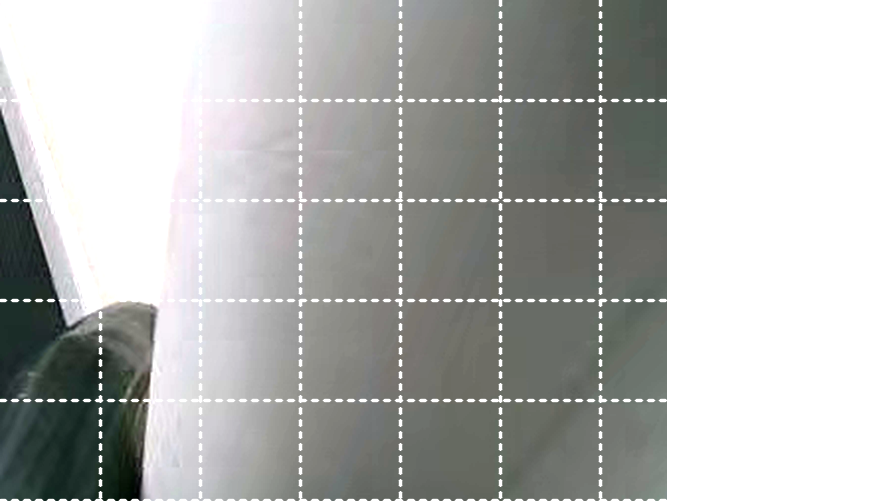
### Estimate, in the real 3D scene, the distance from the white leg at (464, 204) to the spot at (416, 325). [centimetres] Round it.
1cm

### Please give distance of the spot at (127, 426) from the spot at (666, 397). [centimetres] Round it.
4cm

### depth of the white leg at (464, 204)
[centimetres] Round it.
5cm

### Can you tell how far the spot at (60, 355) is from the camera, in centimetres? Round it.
7cm

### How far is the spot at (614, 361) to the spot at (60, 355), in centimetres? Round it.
4cm

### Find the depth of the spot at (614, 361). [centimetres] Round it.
6cm

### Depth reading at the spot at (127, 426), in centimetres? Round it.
6cm

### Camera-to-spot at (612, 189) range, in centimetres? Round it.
5cm

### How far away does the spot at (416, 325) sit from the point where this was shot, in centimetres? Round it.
6cm

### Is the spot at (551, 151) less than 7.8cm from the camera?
yes

